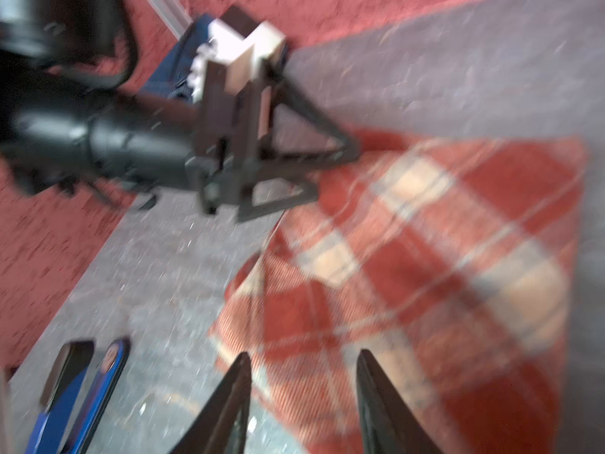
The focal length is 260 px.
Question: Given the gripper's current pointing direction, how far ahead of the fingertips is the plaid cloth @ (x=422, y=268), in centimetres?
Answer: Approx. 7.8 cm.

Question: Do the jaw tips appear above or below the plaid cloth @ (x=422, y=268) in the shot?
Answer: In the shot, the jaw tips are below the plaid cloth @ (x=422, y=268).

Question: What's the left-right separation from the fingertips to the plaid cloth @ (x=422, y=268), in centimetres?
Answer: Roughly 8.4 cm right.

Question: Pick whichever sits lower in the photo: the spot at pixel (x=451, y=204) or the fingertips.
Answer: In the photo, the fingertips appear lower than the spot at pixel (x=451, y=204).

